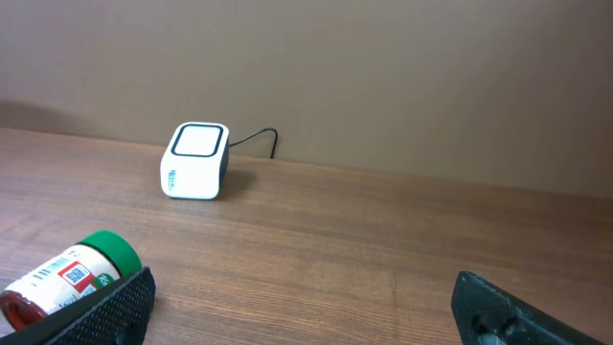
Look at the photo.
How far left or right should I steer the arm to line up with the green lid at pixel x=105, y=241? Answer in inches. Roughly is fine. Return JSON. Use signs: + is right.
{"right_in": -7}
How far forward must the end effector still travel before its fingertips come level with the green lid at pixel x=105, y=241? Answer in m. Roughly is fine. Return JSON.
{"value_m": 0.16}
